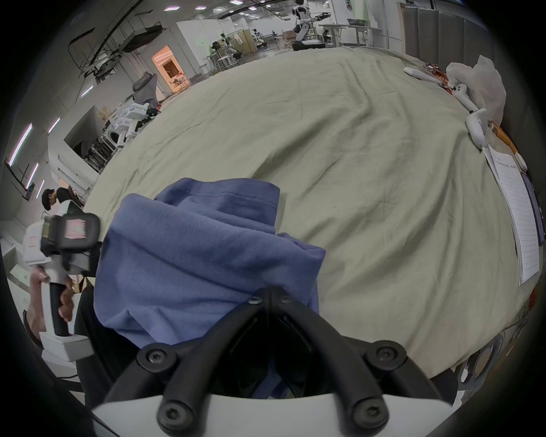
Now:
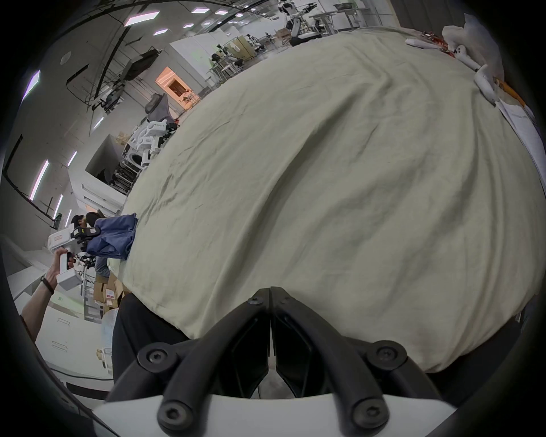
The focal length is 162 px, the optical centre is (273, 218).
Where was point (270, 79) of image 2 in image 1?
[254, 84]
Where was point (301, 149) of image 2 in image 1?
[252, 174]
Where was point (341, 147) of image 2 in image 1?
[292, 180]
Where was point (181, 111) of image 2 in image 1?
[169, 94]
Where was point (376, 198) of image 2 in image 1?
[310, 243]
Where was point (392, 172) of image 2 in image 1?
[334, 218]
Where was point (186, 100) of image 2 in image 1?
[177, 82]
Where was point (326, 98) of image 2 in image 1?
[296, 118]
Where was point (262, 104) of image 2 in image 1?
[235, 111]
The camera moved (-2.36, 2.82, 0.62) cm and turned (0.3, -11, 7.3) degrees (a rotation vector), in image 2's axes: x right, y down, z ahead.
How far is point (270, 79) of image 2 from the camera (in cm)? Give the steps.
In image 1: (254, 84)
Lens distortion: too large to triangulate
Depth ≈ 32.1 cm
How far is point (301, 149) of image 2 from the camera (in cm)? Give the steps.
In image 1: (252, 174)
Lens distortion: too large to triangulate
Depth ≈ 15.2 cm
